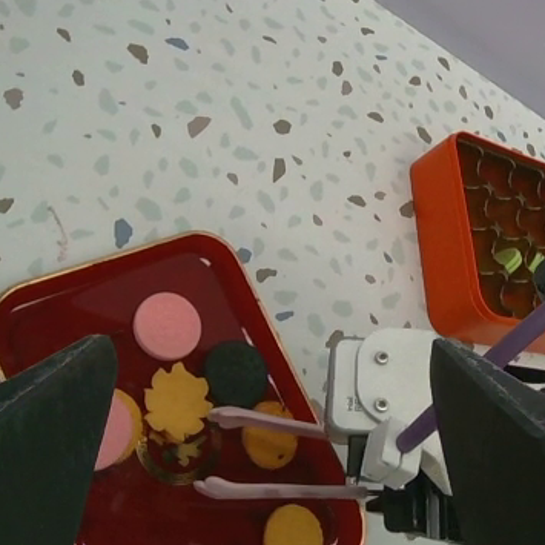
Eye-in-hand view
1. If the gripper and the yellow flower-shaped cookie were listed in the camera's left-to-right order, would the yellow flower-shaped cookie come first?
yes
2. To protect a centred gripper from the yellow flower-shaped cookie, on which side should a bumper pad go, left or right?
left
